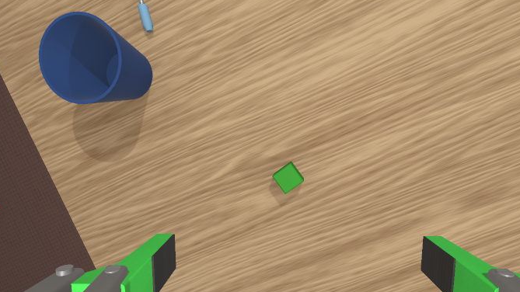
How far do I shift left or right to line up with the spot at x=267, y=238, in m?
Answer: The lateral offset of the spot at x=267, y=238 from the gripper fingertips is 0.021 m left.
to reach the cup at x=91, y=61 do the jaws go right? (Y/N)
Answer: N
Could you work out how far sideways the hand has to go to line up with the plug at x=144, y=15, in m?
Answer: Measured left/right from the fingertips, the plug at x=144, y=15 sits 0.165 m left.
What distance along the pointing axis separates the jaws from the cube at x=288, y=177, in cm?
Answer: The approach depth from the fingertips to the cube at x=288, y=177 is about 20.4 cm.
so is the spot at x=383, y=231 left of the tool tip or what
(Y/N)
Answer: N
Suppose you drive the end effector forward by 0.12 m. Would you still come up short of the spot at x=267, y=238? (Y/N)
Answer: Y
